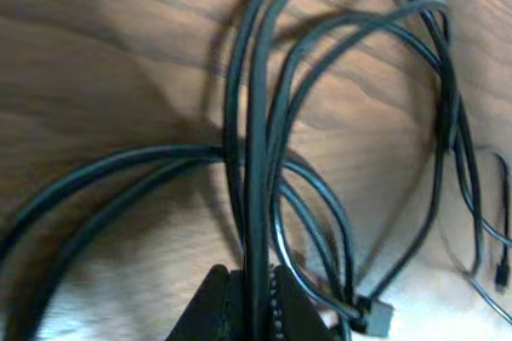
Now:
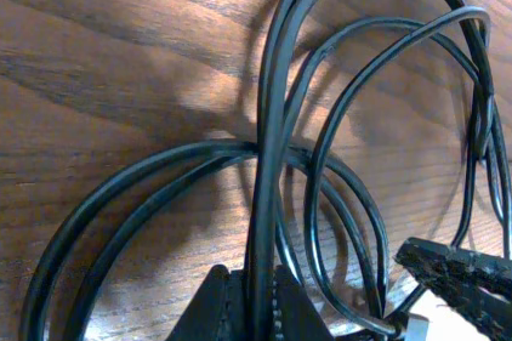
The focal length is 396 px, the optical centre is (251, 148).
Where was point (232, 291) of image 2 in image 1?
on the gripper
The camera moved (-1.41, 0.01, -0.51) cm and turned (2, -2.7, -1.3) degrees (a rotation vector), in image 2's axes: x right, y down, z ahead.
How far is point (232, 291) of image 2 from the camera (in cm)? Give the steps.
In image 1: it moves with the camera, so can't triangulate
Depth by eye ≈ 8.3 cm
